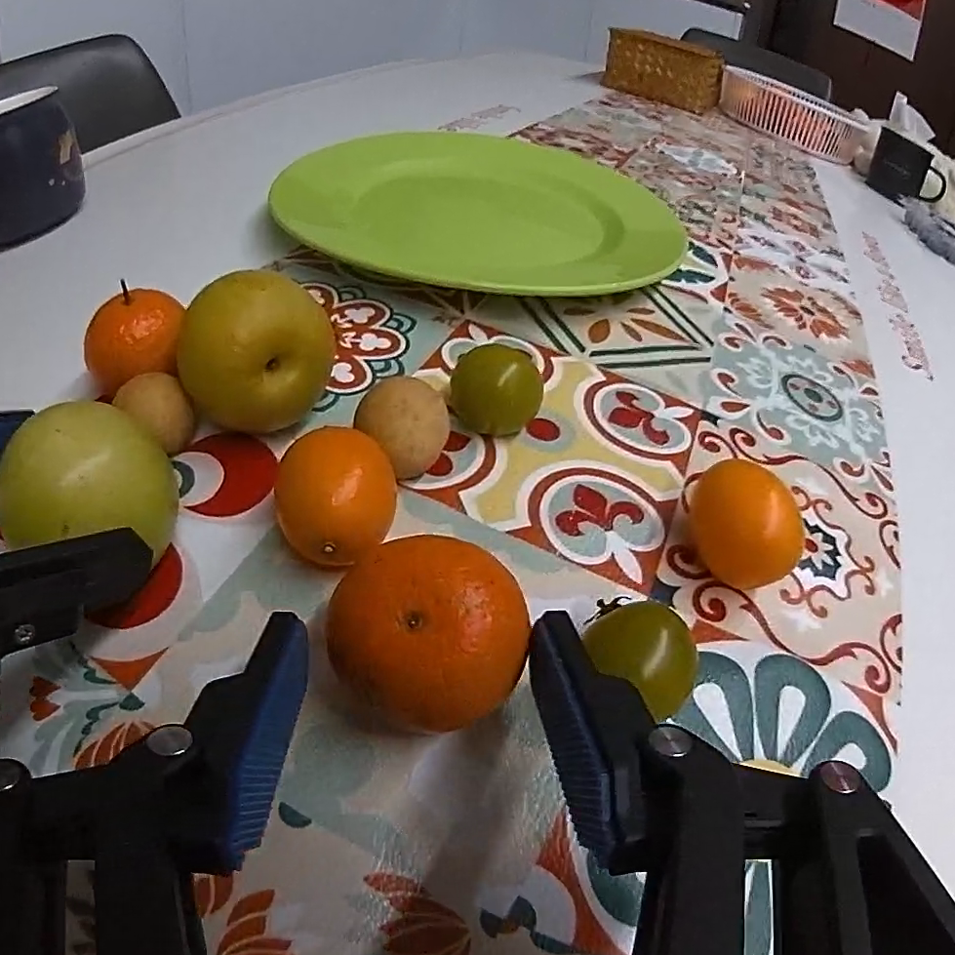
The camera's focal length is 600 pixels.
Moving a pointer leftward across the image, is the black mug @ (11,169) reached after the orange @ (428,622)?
Yes.
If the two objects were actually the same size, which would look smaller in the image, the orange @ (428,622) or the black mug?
The black mug.
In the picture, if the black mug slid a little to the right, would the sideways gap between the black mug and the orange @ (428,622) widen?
No.
